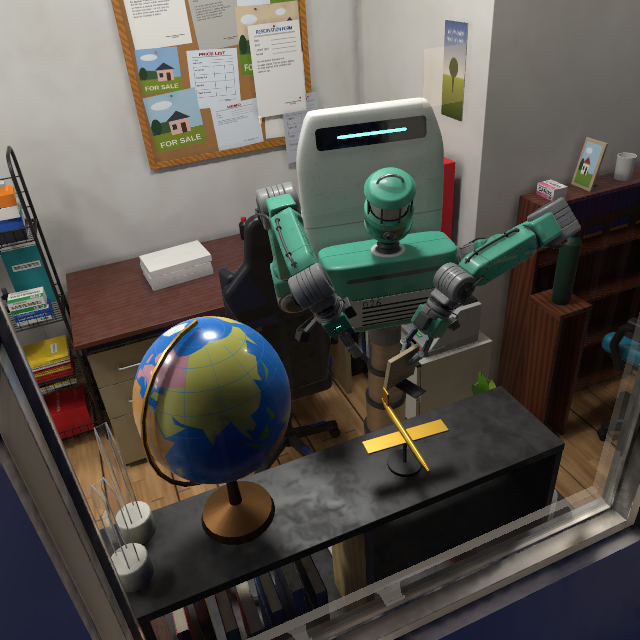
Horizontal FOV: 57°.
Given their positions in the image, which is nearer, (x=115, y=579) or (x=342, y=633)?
(x=115, y=579)

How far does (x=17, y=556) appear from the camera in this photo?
0.629m

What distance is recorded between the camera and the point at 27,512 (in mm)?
609

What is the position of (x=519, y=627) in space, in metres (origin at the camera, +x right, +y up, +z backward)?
(0.420, -0.647, -1.236)

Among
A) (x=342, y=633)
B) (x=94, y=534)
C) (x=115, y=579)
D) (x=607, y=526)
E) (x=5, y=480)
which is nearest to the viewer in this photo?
(x=5, y=480)

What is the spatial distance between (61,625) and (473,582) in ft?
2.604

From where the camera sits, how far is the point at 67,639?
28.35 inches

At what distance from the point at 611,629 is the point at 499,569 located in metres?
0.519

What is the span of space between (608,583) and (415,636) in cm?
49.8

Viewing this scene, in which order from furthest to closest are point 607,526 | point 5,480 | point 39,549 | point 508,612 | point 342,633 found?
1. point 607,526
2. point 508,612
3. point 342,633
4. point 39,549
5. point 5,480

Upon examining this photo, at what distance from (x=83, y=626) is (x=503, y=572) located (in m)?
0.823

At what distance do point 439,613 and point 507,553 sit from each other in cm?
19.2

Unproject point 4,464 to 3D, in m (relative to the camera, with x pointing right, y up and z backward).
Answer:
(-0.309, -0.142, -0.576)

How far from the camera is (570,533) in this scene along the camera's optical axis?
4.119ft

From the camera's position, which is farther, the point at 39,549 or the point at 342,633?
the point at 342,633

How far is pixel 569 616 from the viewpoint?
131.4 cm

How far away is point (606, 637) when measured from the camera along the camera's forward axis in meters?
1.476

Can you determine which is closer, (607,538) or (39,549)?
(39,549)

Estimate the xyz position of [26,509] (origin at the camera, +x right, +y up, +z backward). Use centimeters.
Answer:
(-30.4, -19.6, -60.9)

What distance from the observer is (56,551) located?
26.95 inches

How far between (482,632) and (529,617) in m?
0.126

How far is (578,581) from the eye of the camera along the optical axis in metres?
1.241

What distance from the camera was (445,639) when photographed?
1127 millimetres
